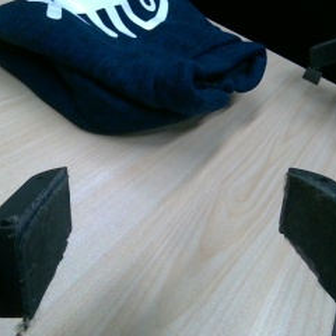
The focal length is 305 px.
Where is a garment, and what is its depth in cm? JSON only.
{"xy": [133, 63], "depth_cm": 19.2}
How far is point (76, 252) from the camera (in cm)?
14.3
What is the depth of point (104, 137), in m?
0.203
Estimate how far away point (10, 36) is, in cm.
19.3
